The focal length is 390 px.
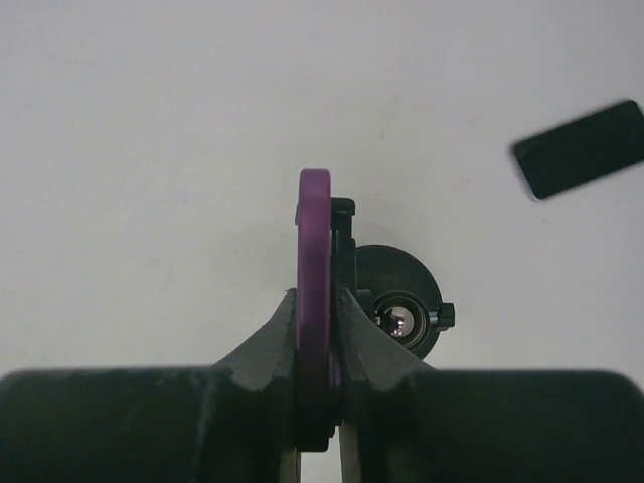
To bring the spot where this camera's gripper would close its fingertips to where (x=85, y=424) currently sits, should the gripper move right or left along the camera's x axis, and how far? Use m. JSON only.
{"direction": "left", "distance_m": 0.018}

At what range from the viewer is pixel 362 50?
445 mm

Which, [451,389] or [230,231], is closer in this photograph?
[451,389]

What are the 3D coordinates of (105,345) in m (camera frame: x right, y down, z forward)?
(-0.224, 0.101, 0.401)

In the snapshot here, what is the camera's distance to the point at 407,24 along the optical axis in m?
0.448

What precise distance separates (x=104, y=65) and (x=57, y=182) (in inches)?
5.79

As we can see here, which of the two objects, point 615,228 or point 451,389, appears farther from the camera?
point 615,228

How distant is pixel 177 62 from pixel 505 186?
1.289 ft

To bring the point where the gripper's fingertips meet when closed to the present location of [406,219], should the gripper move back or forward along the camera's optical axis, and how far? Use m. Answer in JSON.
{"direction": "forward", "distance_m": 0.261}

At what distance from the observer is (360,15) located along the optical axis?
45.2cm

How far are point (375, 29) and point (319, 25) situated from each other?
0.065 m

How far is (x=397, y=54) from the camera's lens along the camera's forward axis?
0.442 m

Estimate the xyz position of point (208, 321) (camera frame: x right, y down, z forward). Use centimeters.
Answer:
(-11.7, 7.6, 40.1)

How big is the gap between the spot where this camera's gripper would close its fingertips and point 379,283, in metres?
0.187

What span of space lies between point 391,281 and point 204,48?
34.7 cm

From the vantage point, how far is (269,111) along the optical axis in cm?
43.7

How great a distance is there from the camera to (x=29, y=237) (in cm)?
42.2

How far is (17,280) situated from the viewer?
41.5 centimetres

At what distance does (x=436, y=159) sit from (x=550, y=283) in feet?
0.564

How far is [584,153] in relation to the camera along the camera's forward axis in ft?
1.339

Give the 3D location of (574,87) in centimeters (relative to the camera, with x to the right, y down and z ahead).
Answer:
(27.6, -17.6, 42.7)

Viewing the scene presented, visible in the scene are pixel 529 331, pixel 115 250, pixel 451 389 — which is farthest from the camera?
pixel 115 250

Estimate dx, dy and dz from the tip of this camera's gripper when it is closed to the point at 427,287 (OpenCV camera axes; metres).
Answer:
(0.089, 0.016, 0.182)

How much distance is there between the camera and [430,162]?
1.378ft

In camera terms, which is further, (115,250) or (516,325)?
(115,250)

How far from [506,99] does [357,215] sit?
0.693 ft

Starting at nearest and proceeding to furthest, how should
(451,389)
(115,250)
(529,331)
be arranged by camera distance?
(451,389) → (529,331) → (115,250)
